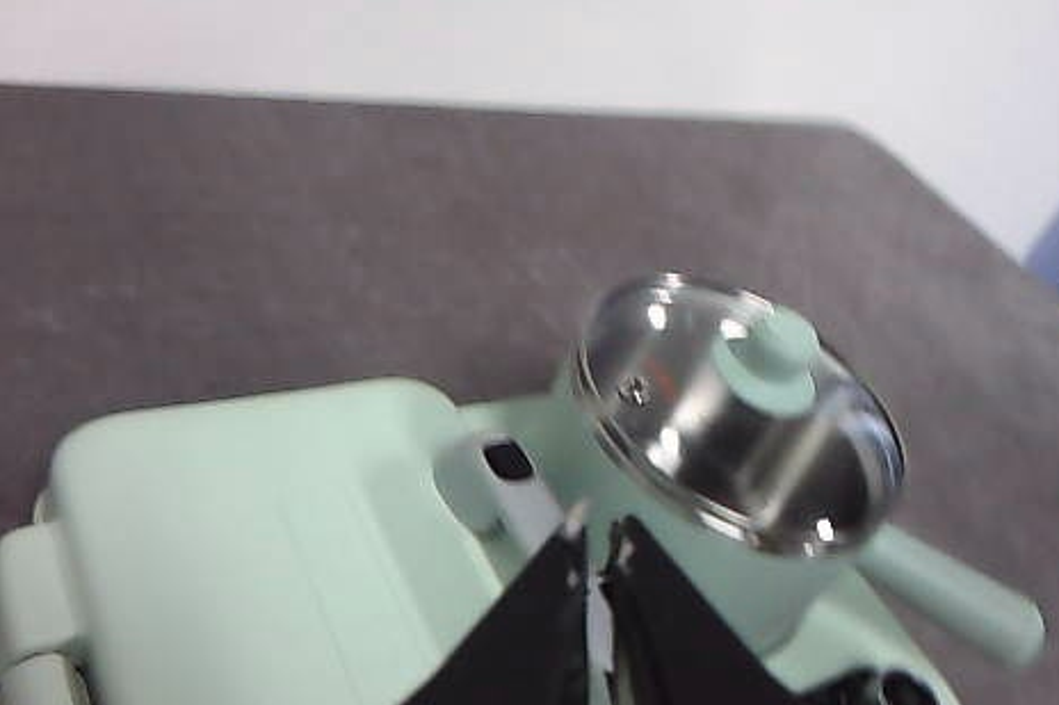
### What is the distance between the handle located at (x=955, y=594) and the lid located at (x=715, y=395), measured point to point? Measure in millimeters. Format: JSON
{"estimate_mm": 139}

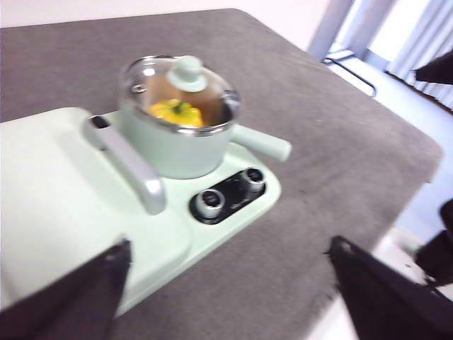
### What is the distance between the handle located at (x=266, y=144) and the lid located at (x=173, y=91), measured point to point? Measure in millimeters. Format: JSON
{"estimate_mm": 146}

